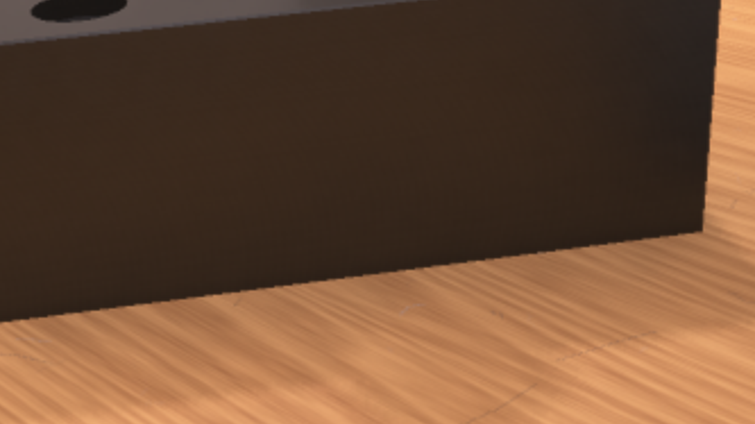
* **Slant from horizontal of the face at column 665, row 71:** 90 deg
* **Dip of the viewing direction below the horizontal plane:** 26 deg
